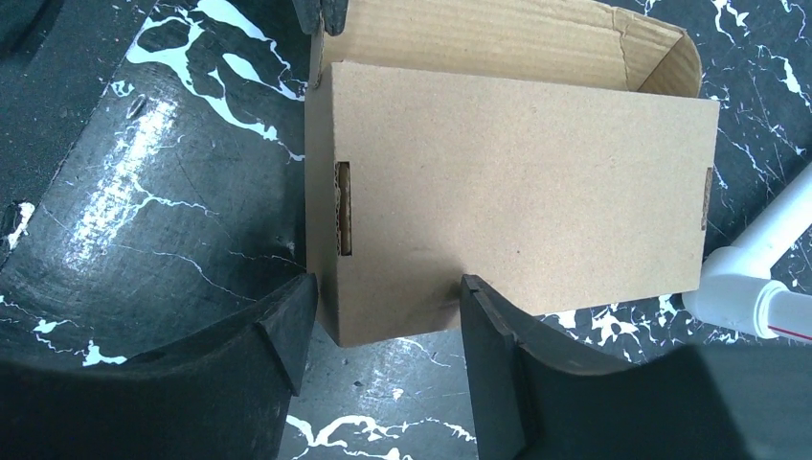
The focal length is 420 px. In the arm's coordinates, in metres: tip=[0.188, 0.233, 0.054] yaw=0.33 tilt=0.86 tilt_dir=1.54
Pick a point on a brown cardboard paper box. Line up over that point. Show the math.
Brown cardboard paper box: pixel (508, 176)
Going straight down, the gripper lands at: (384, 283)
Error right in the image ~ 0.044 m
Error up in the image ~ 0.038 m
Image right, in the arm's axes = (cos(yaw), sin(yaw)) = (cos(0.33), sin(0.33)) = (0.946, 0.324)
Image up, in the arm's axes = (-sin(yaw), cos(yaw)) = (-0.324, 0.946)
Move = error right * image right + error up * image up = 0.044 * (0.946, 0.324) + 0.038 * (-0.324, 0.946) = (0.029, 0.050) m
Goal = tip + move = (0.188, 0.233) + (0.029, 0.050) = (0.217, 0.283) m
Length of the move = sqrt(0.029**2 + 0.050**2) = 0.058 m
Lined up before moving (within 0.02 m)? 0.058 >= 0.02, so no
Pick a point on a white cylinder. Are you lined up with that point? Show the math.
White cylinder: pixel (790, 306)
Going straight down, the gripper lands at: (384, 283)
Error right in the image ~ 0.219 m
Error up in the image ~ -0.026 m
Image right, in the arm's axes = (cos(yaw), sin(yaw)) = (cos(0.33), sin(0.33)) = (0.946, 0.324)
Image up, in the arm's axes = (-sin(yaw), cos(yaw)) = (-0.324, 0.946)
Move = error right * image right + error up * image up = 0.219 * (0.946, 0.324) + (-0.026) * (-0.324, 0.946) = (0.216, 0.046) m
Goal = tip + move = (0.188, 0.233) + (0.216, 0.046) = (0.404, 0.279) m
Length of the move = sqrt(0.216**2 + 0.046**2) = 0.221 m
Lined up (within 0.02 m)? 0.221 >= 0.02, so no
